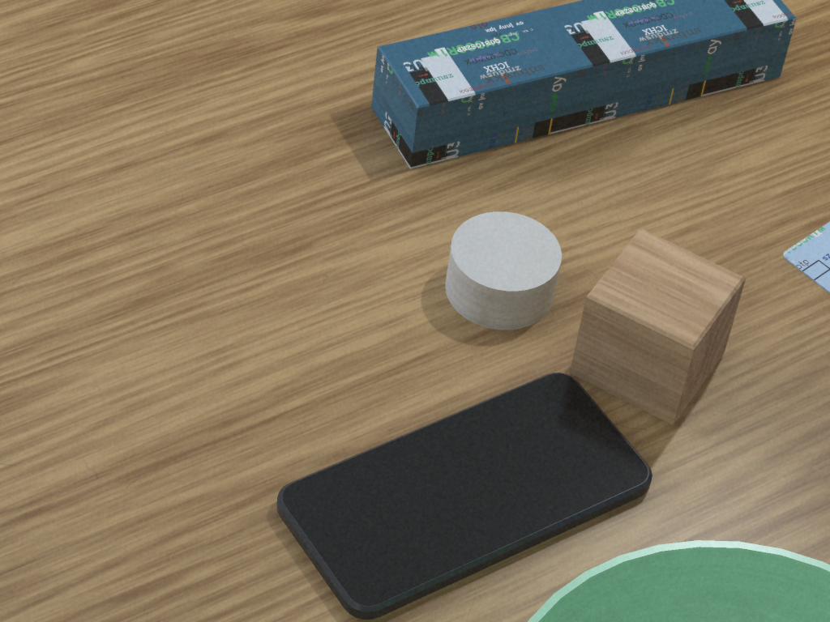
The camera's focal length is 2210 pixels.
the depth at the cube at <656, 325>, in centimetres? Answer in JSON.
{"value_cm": 90.1}
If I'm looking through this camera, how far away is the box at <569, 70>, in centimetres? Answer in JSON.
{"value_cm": 102.2}
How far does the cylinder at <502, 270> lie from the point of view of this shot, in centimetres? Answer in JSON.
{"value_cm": 95.0}
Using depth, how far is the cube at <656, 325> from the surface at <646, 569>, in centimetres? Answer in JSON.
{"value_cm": 12.8}
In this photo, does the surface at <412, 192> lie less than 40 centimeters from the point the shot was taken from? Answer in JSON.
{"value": false}
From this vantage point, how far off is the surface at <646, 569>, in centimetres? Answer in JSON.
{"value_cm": 81.0}
